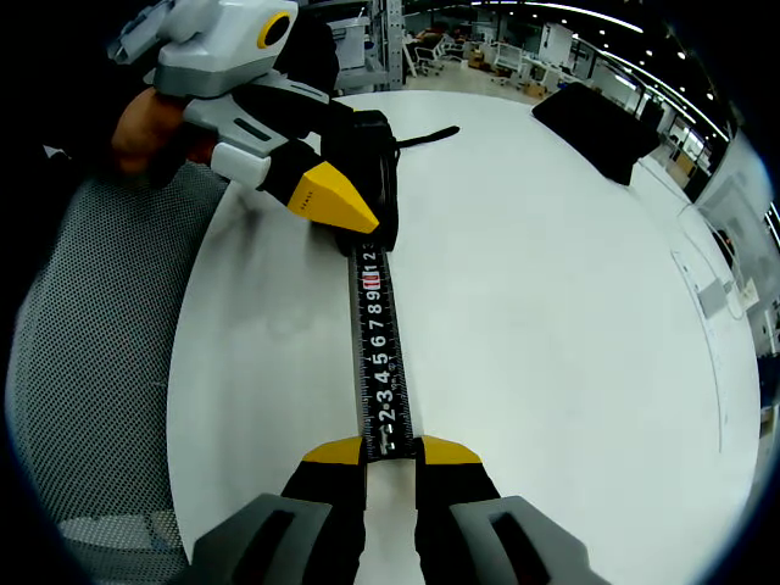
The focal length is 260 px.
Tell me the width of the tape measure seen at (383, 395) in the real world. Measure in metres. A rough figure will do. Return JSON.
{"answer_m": 0.02}
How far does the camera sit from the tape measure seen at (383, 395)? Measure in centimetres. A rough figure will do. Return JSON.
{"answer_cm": 11}
